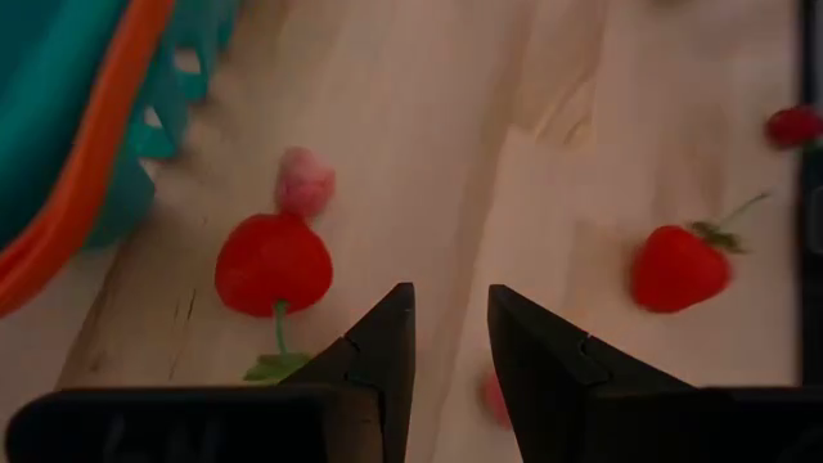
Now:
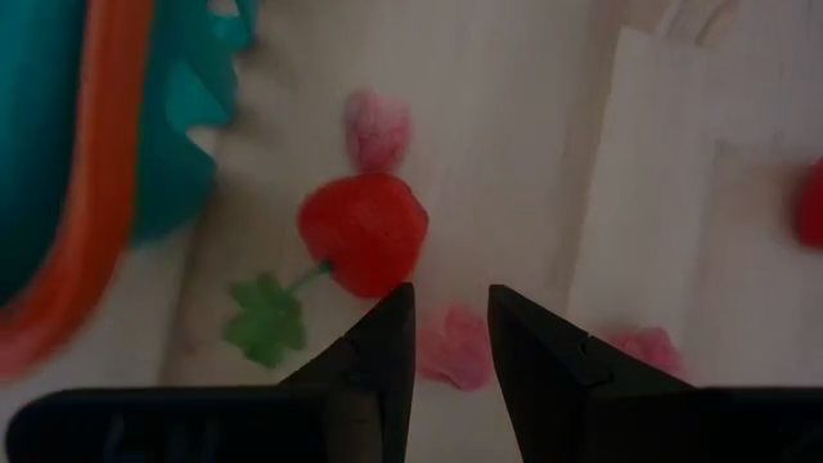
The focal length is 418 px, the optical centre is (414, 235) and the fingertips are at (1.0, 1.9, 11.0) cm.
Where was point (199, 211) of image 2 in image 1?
[130, 232]
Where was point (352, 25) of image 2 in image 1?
[295, 95]
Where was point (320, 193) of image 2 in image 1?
[246, 225]
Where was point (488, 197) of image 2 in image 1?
[393, 250]
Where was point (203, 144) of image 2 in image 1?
[149, 172]
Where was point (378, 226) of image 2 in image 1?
[296, 259]
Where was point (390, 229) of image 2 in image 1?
[305, 263]
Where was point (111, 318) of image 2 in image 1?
[14, 329]
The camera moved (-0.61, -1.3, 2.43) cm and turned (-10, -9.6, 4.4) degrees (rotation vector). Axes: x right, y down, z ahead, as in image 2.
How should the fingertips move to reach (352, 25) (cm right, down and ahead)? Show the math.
In image 1: (295, 95)
Lens distortion: small
With the camera's turn undone = (295, 95) rotated by (10, 9.6, -4.4) degrees = (348, 22)
Disparity in x = 348 - 352 = -4 px, too small to triangulate
Depth ≈ 15.3 cm
Right of the camera = (x - centre x) · depth / focal length = (352 - 414) · 15.3 / 418 = -2.3 cm
Down from the camera = (y - centre y) · depth / focal length = (25 - 235) · 15.3 / 418 = -7.7 cm
From the fingertips = (right, down, depth) - fingertips = (-2.3, -7.7, 15.3) - (1.0, 1.9, 11.0) = (-3.3, -9.6, 4.3) cm
Is that point where the fingertips would close? no
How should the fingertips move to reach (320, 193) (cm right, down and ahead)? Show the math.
In image 1: (246, 225)
Lens distortion: small
With the camera's turn undone = (246, 225) rotated by (10, 9.6, -4.4) degrees = (318, 163)
Disparity in y = 163 - 193 = -30 px
Pixels from centre = 163 - 235 = -72 px
Depth = (focal length · move down - pixels from centre · move ahead) / disparity = (418 · (-1.3) - (-72) · 2.43) / (-30) = (-543.4 - (-174.96)) / (-30) = -368.44 / (-30) = 12.3 cm
Right of the camera = (x - centre x) · depth / focal length = (320 - 414) · 12.3 / 418 = -2.8 cm
Down from the camera = (y - centre y) · depth / focal length = (193 - 235) · 12.3 / 418 = -1.2 cm
From the fingertips = (right, down, depth) - fingertips = (-2.8, -1.2, 12.3) - (1.0, 1.9, 11.0) = (-3.8, -3.1, 1.3) cm
Is that point where the fingertips would close? no
